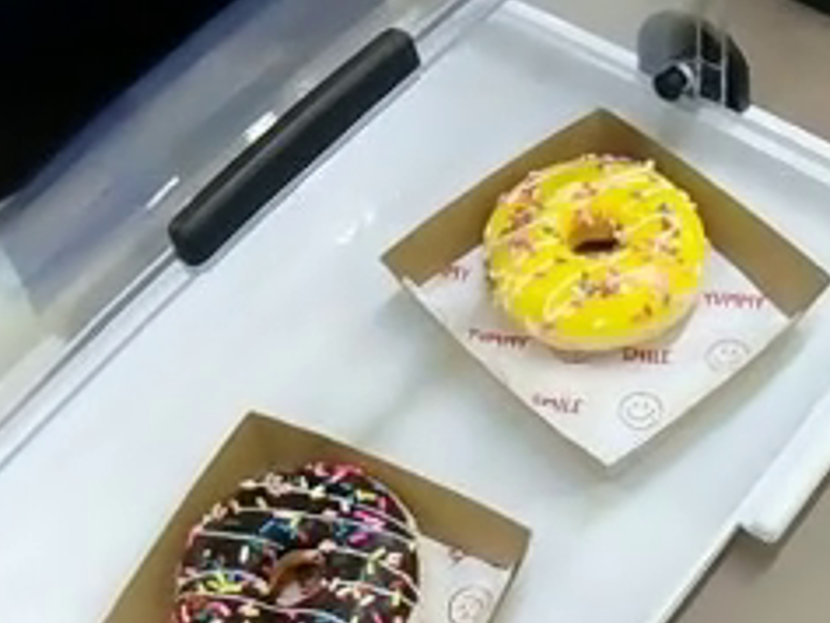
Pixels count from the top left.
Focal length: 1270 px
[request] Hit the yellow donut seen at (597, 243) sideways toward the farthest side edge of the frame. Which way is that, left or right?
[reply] left
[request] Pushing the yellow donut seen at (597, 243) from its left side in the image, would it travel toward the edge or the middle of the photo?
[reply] the edge
